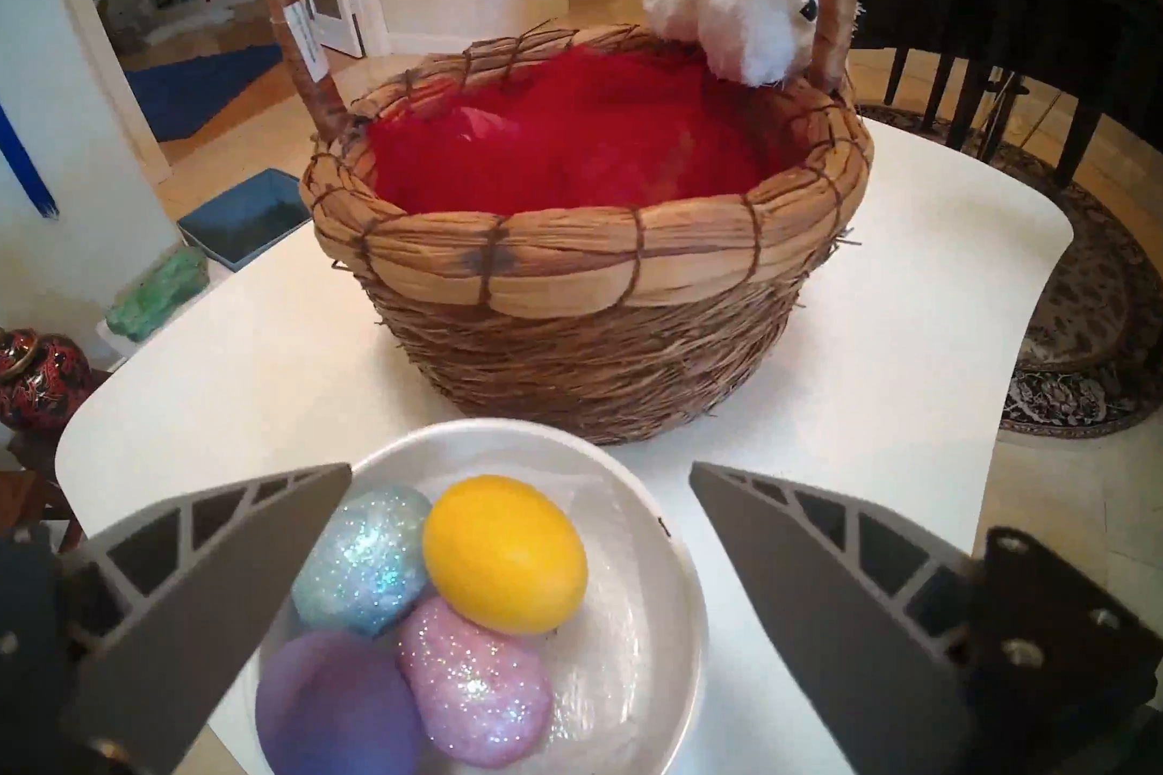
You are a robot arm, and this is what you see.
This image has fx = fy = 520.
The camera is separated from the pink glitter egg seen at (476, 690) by 0.131 m.
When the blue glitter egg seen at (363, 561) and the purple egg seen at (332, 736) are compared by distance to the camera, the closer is the purple egg.
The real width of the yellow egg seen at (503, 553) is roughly 0.048 m.
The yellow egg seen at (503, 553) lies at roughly 0.134 m from the camera.
